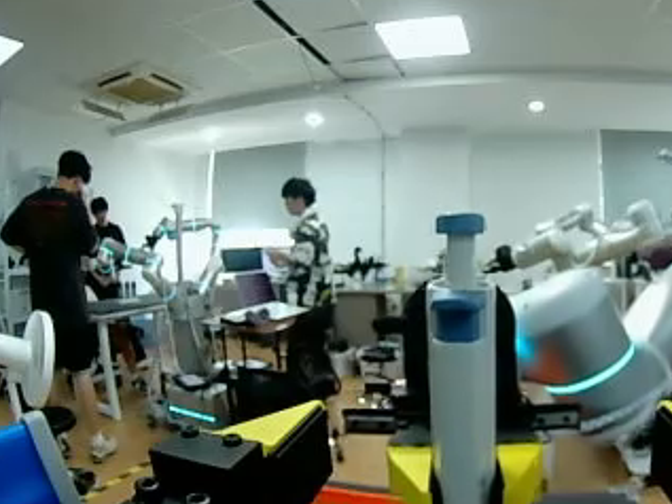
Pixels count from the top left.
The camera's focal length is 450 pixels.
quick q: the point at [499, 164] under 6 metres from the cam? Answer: Yes.
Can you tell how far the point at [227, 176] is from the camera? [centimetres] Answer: Around 636.8 centimetres.
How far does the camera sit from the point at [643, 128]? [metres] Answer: Around 4.174 metres.
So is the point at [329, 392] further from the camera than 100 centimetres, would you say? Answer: Yes.
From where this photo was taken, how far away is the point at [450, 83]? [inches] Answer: Around 141.7 inches.
